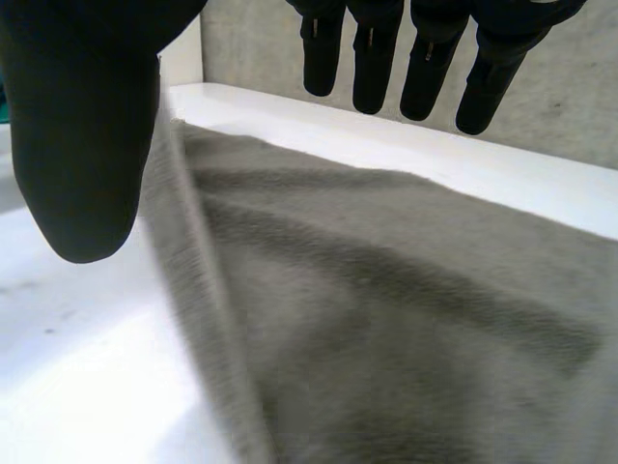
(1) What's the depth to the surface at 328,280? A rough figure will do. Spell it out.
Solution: Twenty-seven centimetres.
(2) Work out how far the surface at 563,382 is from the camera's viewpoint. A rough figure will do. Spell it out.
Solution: Twenty-one centimetres.
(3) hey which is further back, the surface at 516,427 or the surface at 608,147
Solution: The surface at 608,147.
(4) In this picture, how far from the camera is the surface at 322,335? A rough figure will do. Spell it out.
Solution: Twenty-two centimetres.
